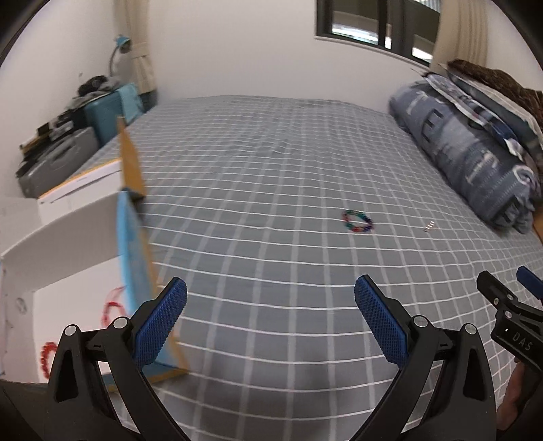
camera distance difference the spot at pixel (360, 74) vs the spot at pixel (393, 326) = 77.7 centimetres
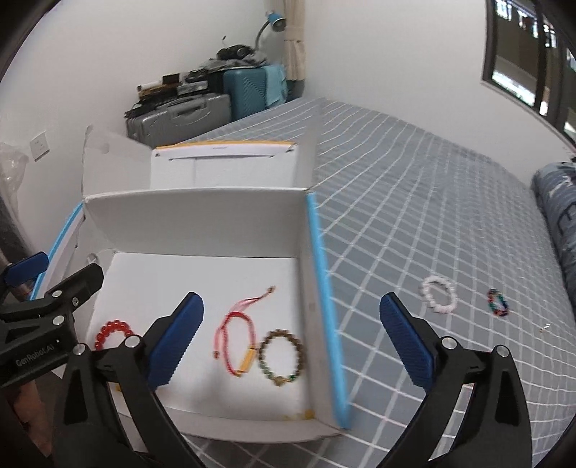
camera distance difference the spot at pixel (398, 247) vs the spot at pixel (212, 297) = 10.4 centimetres
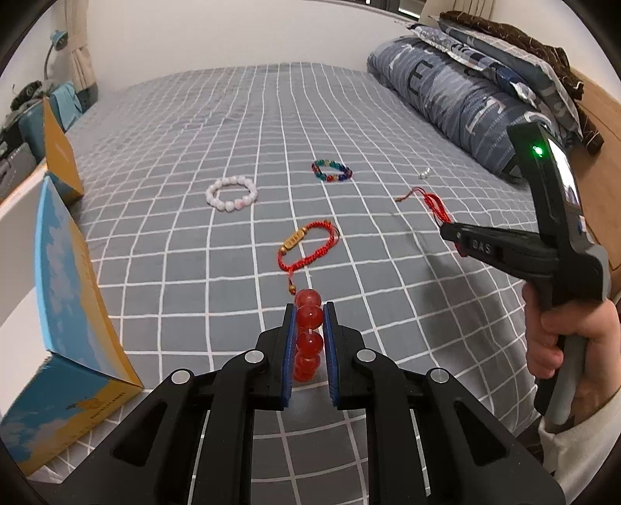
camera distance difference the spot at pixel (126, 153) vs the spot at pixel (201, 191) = 9.0 centimetres
